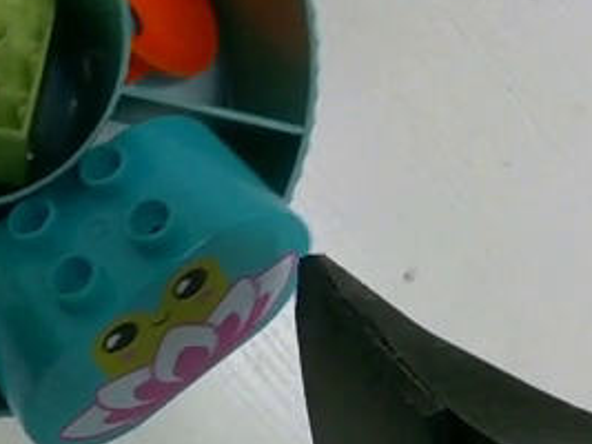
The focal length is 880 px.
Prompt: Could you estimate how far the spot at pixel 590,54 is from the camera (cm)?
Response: about 32.0 cm

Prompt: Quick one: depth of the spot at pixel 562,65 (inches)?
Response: about 12.5 in

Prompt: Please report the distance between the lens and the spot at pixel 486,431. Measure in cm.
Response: about 8.0 cm

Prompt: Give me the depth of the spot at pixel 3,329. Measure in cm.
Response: about 15.0 cm

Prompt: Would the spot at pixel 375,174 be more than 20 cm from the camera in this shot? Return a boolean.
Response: true

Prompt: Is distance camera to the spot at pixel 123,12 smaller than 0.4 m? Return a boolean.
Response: true

